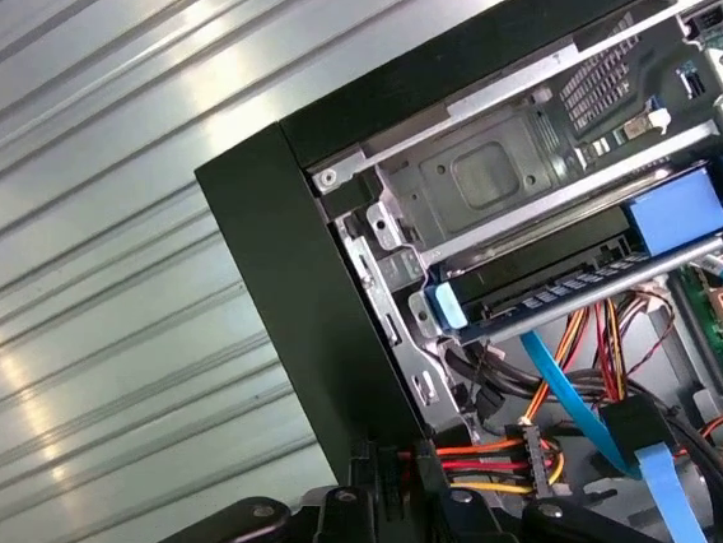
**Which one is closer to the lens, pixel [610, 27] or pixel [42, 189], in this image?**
pixel [610, 27]

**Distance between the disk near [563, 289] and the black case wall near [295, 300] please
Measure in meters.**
0.096

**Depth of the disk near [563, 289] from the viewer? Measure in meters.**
0.181

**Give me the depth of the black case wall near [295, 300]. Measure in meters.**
0.173

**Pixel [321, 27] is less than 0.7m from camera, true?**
Yes.

